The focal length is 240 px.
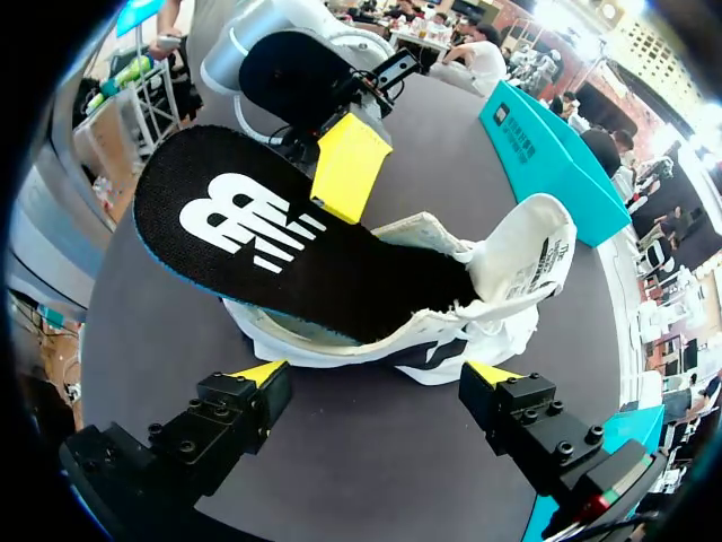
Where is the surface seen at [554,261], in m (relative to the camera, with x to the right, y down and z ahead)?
(0.084, -0.008, 0.090)

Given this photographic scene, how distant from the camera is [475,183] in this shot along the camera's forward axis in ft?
1.151

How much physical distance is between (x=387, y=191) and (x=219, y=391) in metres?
0.285

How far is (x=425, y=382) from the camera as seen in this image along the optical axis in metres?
0.201

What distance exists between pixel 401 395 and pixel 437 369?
0.153ft

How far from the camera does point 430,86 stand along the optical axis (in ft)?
1.719

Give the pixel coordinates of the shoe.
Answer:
[513,272]

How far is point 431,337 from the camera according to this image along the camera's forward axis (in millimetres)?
133

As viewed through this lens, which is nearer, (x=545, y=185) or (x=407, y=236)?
(x=407, y=236)

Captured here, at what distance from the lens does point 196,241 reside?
2.44 inches

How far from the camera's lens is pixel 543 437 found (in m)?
0.040

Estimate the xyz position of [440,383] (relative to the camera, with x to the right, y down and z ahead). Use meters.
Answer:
(0.059, 0.099, 0.203)

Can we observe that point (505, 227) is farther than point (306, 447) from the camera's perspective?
No

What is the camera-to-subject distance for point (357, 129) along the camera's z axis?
0.088 meters

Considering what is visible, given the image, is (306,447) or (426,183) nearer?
(306,447)

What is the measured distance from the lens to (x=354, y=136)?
0.288 feet

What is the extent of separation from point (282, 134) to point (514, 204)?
1.329 ft

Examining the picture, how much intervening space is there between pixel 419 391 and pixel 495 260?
0.142 metres
